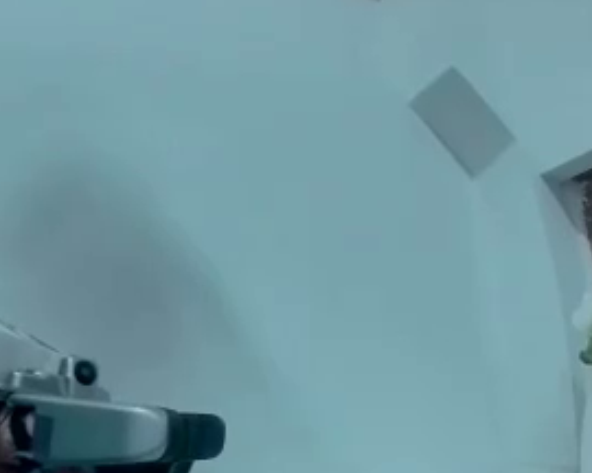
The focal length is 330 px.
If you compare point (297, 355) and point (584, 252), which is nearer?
point (297, 355)

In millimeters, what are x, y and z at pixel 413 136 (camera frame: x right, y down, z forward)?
(250, -231, 736)

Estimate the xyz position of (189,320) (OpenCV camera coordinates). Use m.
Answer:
(-0.146, 0.107, 0.437)

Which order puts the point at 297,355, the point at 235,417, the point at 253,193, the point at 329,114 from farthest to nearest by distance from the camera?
the point at 329,114 → the point at 253,193 → the point at 297,355 → the point at 235,417

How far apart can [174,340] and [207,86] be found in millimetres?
437

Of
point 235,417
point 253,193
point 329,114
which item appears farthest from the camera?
point 329,114

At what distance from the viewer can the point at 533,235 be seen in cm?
59.4

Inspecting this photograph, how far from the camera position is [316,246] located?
1.788 ft

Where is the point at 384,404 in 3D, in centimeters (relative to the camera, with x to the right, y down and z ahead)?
(14.2, 26.5, 47.1)

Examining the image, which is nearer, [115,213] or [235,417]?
[235,417]

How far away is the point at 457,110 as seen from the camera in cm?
69.3

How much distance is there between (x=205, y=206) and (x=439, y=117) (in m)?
0.544

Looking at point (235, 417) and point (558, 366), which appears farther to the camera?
point (558, 366)

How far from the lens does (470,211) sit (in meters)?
0.716

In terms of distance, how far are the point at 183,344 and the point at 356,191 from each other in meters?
0.393

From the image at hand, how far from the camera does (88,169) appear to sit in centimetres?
47.9

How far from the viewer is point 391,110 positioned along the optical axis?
2.445 feet

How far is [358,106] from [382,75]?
150 mm

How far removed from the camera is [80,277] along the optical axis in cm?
41.6

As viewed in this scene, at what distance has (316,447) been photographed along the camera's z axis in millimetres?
410

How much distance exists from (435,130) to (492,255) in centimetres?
31.4

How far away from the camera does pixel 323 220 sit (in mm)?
569

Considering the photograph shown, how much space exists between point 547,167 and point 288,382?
2.242 ft
